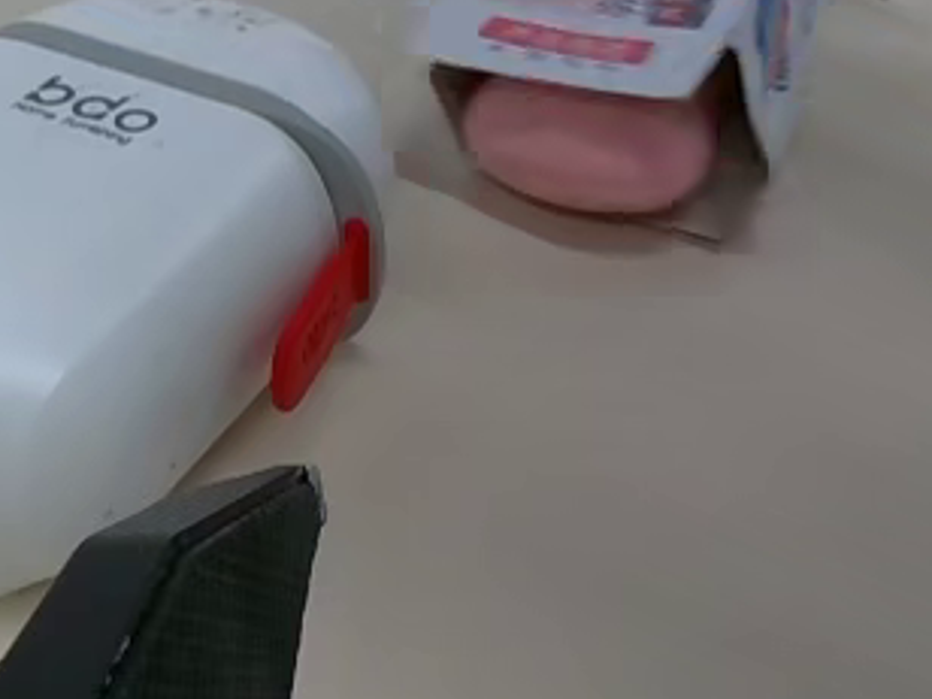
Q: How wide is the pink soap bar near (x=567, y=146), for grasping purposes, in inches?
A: ~0.9 in
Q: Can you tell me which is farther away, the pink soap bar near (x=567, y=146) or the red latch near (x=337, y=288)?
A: The pink soap bar
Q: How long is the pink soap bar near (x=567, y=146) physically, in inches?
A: ~1.9 in
